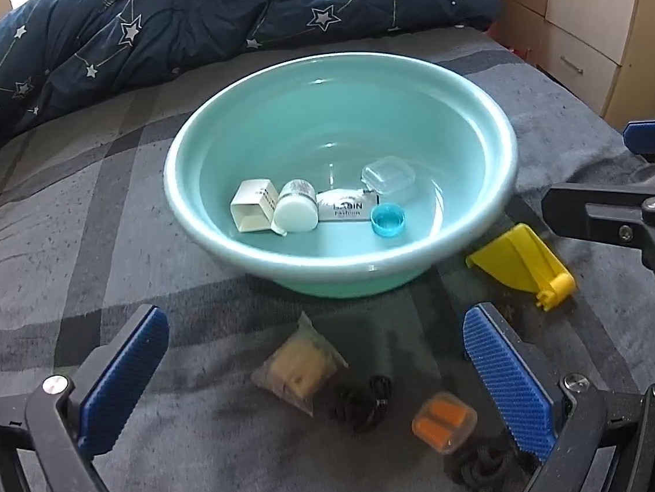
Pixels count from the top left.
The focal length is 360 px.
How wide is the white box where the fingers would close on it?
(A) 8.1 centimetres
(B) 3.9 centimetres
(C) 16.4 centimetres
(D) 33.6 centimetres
B
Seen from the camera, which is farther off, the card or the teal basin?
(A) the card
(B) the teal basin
A
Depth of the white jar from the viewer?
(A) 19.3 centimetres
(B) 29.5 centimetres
B
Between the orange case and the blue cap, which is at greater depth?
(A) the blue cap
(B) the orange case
A
